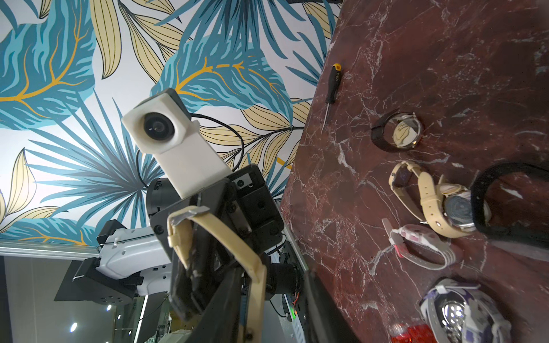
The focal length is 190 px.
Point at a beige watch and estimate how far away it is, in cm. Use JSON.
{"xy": [433, 193], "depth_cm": 18.6}
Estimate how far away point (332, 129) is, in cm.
46.0
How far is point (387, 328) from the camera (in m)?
0.26
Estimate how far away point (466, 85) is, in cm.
22.5
